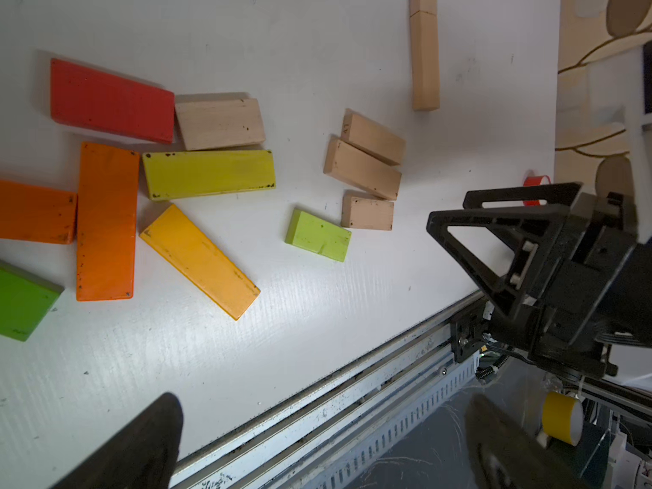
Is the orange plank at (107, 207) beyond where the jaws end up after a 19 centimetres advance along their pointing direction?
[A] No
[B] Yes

A

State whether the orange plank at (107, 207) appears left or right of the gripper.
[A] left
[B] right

A

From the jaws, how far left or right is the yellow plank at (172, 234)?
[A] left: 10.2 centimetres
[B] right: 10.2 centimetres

A

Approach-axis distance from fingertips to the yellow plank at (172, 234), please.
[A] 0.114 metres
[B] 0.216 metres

A

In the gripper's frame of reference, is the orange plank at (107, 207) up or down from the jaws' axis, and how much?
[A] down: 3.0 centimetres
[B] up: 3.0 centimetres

B

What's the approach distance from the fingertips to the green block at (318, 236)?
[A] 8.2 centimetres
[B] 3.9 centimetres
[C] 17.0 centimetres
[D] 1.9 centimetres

C

